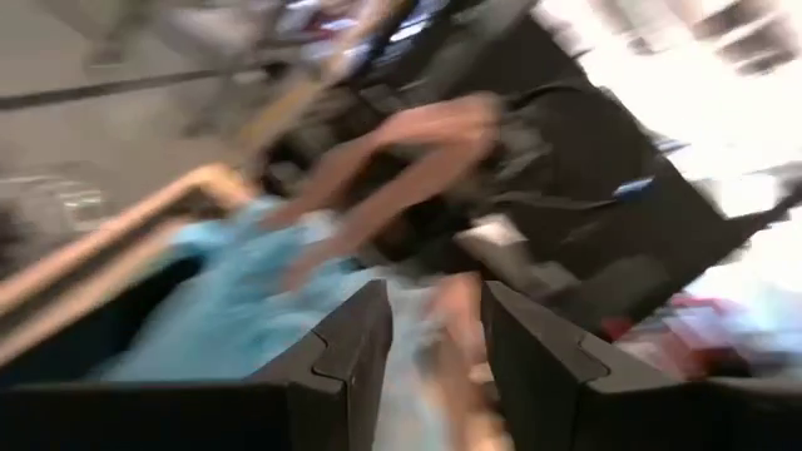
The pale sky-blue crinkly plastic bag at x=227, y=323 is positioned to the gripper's left.
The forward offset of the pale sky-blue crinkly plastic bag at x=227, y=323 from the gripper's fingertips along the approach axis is 7.8 cm.
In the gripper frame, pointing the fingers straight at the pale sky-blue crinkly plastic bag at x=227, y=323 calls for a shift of 9.9 cm left and 5.9 cm down.
